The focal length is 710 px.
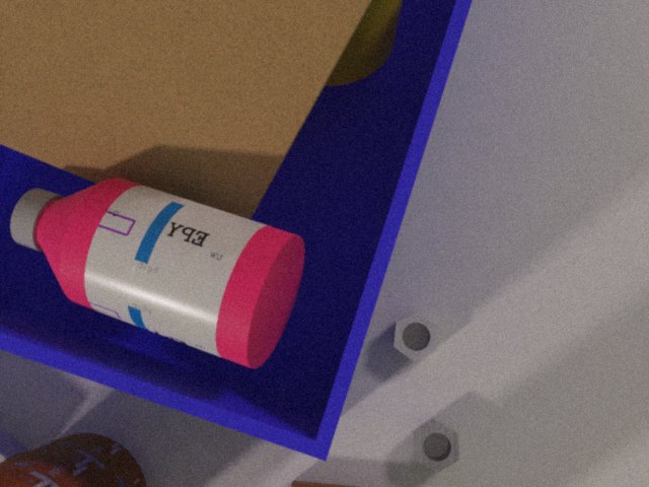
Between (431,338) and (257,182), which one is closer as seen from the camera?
(257,182)

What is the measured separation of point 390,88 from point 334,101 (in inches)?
1.46

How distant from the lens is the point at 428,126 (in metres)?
0.33

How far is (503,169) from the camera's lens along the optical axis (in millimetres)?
448

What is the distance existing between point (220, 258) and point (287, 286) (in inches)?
1.77

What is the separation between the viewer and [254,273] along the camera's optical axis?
0.993ft

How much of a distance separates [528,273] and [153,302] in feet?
0.78

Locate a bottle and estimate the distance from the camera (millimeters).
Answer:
(167, 265), 309 millimeters

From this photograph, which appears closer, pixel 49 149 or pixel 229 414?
pixel 229 414

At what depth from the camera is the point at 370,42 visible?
0.37 meters

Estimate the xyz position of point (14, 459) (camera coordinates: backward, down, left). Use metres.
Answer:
(-0.359, 0.109, 0.156)

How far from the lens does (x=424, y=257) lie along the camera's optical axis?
17.50 inches

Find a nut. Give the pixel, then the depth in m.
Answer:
(431, 336), 0.426 m

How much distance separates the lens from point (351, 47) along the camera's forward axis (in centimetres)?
36.7

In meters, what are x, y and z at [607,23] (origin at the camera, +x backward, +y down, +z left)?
(-0.454, -0.140, -0.181)

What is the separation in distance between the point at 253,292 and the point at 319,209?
156 mm

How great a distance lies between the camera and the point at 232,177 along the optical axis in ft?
1.16

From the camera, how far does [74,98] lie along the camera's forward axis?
0.33 metres

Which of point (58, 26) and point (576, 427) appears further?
point (576, 427)
